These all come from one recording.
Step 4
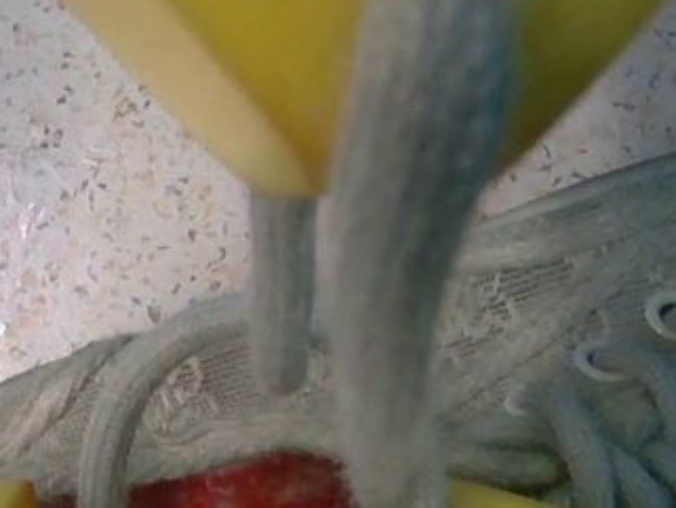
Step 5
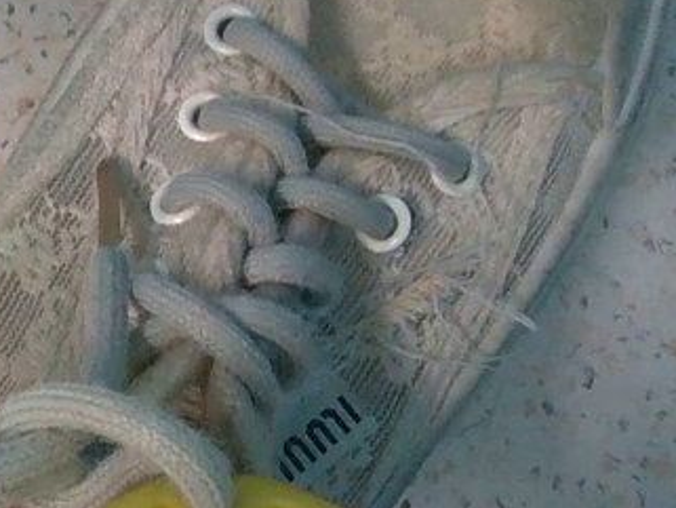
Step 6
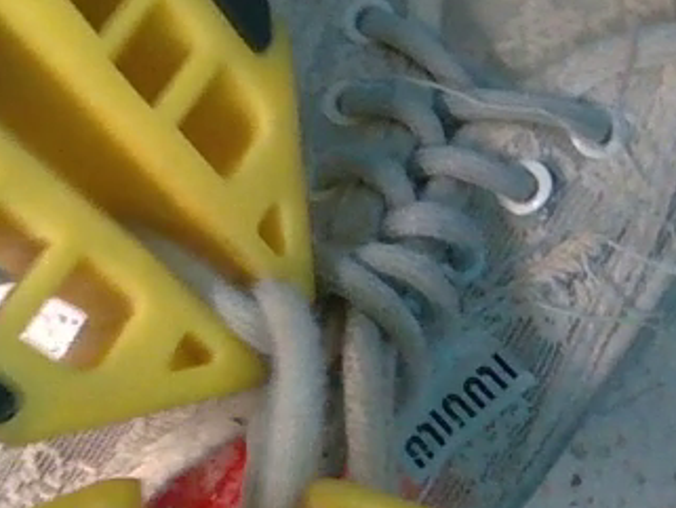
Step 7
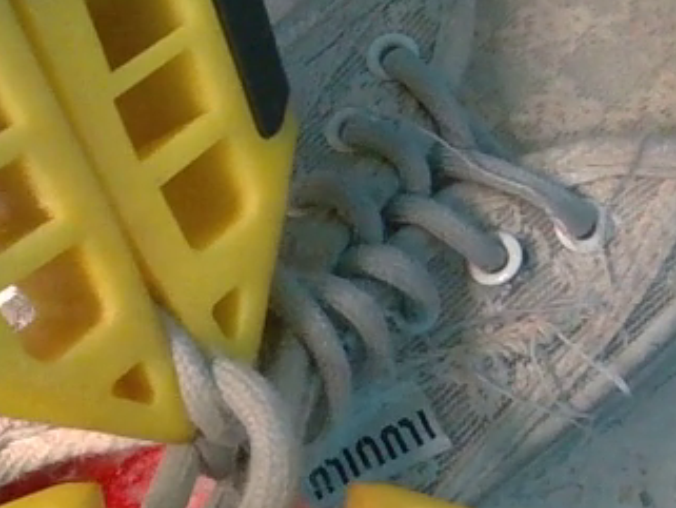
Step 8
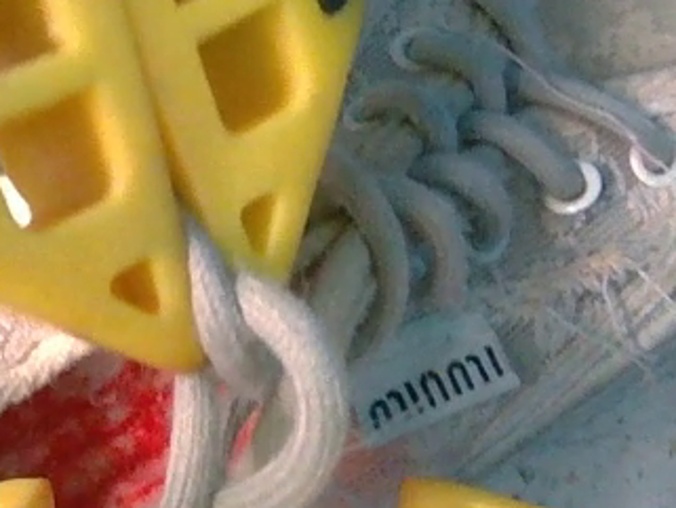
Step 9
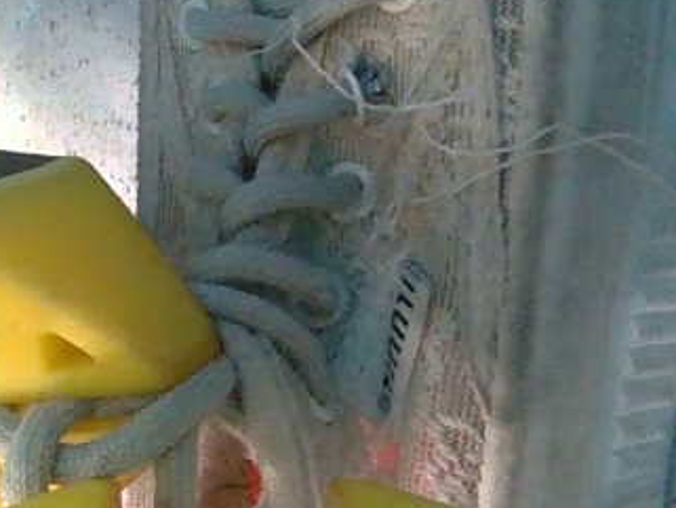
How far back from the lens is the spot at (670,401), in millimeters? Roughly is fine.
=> 132
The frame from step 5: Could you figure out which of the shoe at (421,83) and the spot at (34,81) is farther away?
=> spot at (34,81)
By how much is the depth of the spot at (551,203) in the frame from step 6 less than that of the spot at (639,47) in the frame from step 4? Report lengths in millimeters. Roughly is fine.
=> 69
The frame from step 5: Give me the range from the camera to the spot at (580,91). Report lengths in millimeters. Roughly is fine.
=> 139
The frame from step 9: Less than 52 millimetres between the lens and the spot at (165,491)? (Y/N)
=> N
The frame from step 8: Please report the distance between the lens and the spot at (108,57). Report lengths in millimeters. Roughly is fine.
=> 65
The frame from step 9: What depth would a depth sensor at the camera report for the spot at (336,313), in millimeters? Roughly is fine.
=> 117
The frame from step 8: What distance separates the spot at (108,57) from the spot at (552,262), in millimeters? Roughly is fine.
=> 86
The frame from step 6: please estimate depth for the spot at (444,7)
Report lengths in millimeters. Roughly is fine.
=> 153
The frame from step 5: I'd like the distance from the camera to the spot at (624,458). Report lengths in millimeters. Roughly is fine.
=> 179
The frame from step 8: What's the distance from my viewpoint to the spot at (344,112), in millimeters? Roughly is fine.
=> 127
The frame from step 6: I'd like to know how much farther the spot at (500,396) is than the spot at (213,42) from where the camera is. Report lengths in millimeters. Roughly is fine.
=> 38
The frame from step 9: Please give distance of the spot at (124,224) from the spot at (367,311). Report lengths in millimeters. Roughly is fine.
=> 35
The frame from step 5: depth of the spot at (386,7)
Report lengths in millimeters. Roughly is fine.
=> 147
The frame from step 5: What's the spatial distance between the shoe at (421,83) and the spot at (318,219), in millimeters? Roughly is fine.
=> 39
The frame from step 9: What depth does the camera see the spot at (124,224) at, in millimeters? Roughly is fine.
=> 108
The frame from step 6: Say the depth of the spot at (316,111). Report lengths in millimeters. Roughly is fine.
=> 139
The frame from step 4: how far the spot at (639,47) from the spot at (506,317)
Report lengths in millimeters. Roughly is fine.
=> 101
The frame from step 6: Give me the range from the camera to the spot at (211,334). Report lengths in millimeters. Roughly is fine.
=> 96
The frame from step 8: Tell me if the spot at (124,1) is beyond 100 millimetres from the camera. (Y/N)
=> N
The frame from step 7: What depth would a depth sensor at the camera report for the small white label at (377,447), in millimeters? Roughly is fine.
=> 131
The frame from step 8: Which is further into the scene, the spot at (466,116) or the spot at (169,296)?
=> spot at (466,116)
